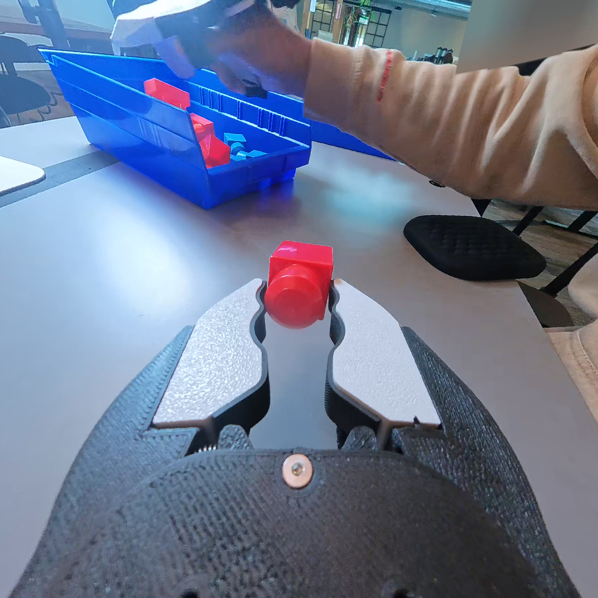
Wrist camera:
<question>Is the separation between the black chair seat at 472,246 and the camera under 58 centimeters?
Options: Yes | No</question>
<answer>Yes</answer>
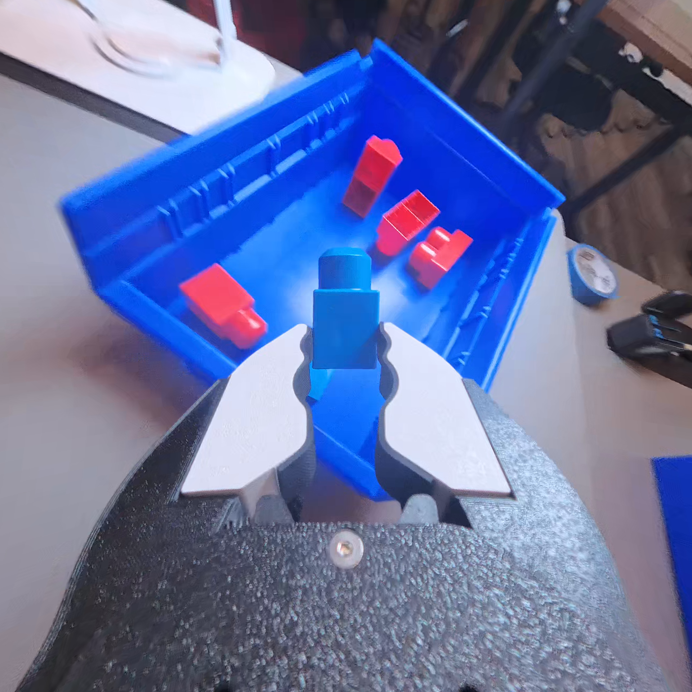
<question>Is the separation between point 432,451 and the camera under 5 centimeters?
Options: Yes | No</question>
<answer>No</answer>
